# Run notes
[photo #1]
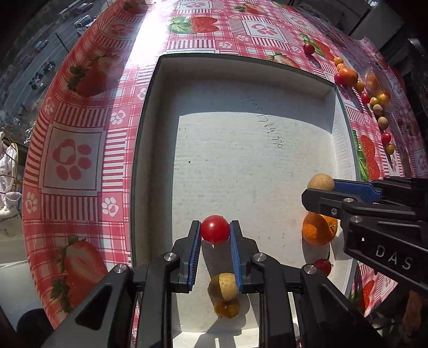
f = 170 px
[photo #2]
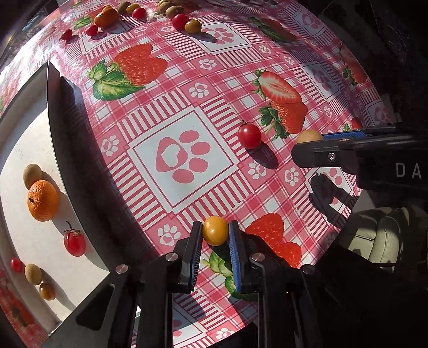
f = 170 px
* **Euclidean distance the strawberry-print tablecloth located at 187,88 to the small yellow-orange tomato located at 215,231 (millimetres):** 129
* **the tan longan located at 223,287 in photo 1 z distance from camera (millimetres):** 108
